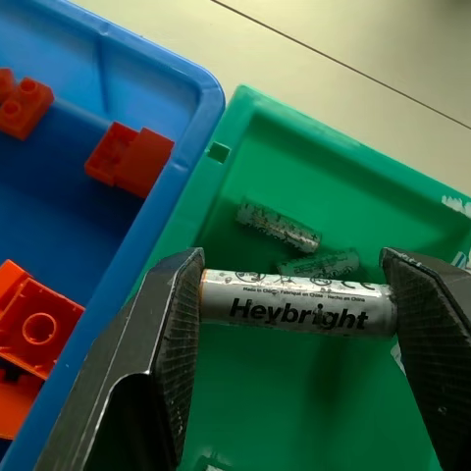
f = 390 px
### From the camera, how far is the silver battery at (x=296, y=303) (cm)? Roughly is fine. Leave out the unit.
9

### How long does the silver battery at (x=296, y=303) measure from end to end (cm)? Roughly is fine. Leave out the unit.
5

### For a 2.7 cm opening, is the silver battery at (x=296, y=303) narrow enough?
yes

